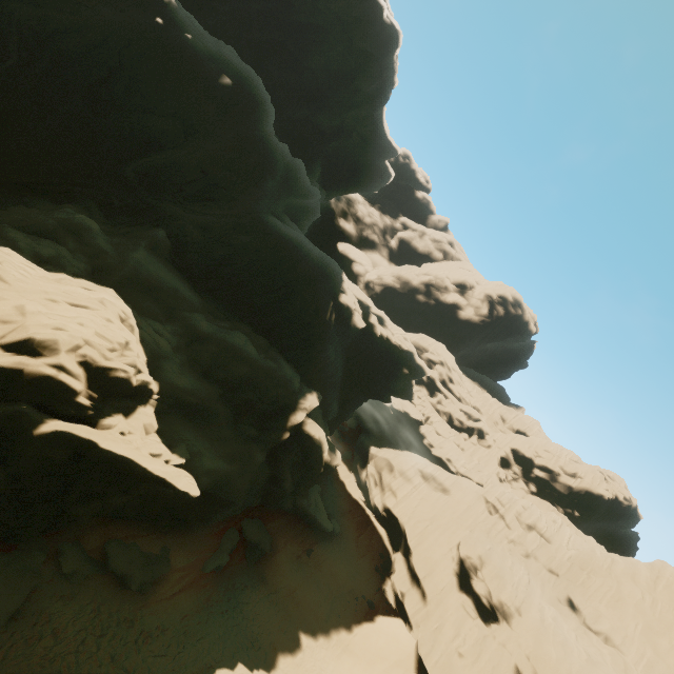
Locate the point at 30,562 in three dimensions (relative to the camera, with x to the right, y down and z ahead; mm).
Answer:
(-13636, 10034, 14969)

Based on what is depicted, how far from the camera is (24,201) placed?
21000 millimetres

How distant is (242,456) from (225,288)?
1336cm

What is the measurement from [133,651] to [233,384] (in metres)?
13.7

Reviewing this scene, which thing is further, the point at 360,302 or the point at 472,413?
the point at 472,413

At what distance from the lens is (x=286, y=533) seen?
2972 cm

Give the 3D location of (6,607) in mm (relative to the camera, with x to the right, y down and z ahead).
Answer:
(-13356, 10928, 13633)

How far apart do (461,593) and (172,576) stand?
2576 cm

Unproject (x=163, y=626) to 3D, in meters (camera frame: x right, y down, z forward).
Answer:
(-9.19, 15.33, 17.88)

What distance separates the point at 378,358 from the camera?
38531mm

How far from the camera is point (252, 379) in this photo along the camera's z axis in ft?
77.4

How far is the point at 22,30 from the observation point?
55.2 ft

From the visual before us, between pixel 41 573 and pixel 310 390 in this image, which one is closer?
pixel 41 573

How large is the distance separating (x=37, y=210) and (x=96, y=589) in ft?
68.9

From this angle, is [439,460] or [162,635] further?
[439,460]

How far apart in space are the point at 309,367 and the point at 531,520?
103 feet

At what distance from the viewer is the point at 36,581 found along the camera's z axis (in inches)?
587

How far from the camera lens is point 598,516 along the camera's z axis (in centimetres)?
5053

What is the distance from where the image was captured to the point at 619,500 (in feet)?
169

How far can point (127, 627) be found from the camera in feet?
54.6

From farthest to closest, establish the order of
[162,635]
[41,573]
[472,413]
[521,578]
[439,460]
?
[472,413]
[439,460]
[521,578]
[162,635]
[41,573]

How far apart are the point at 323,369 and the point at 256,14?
34.9 meters

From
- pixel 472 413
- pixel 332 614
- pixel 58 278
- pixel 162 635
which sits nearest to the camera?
pixel 58 278
